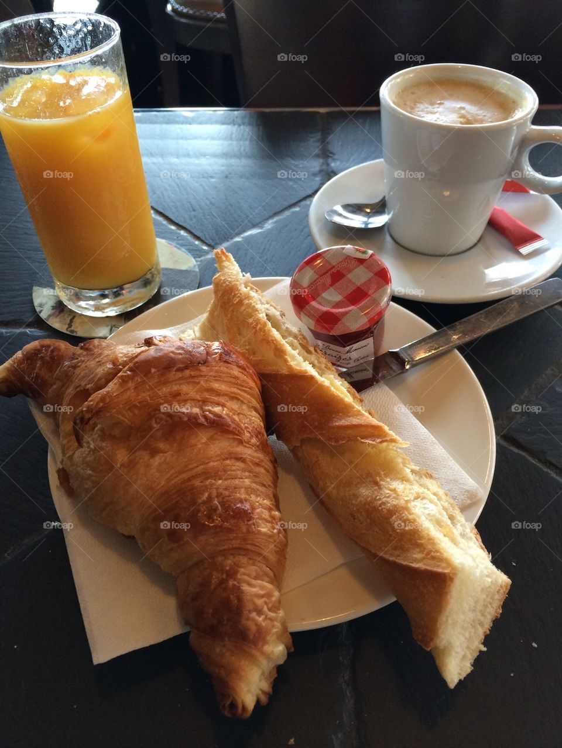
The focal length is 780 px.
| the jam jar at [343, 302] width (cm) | 4.7 |
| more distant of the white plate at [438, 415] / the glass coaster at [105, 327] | glass coaster |
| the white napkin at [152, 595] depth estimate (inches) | 11.6 |
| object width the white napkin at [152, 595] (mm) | 151 |
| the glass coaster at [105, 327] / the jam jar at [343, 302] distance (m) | 0.129 |
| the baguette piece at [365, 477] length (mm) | 188 |
